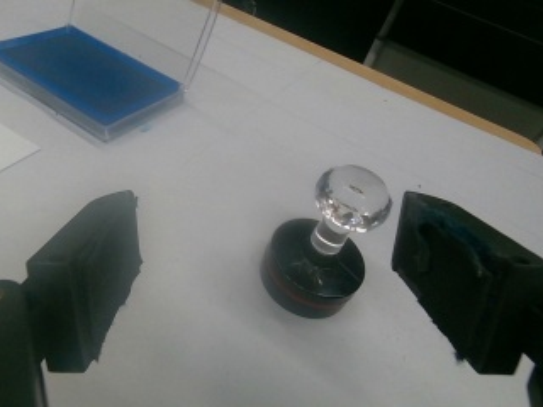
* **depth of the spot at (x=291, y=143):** 313 mm
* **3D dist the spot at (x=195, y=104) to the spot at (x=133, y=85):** 55 mm
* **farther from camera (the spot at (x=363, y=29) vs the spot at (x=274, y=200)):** The spot at (x=363, y=29)
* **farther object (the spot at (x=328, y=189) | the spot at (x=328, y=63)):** The spot at (x=328, y=63)
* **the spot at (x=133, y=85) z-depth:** 282 mm
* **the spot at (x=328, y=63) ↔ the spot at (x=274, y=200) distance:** 273 mm
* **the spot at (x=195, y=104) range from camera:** 315 mm
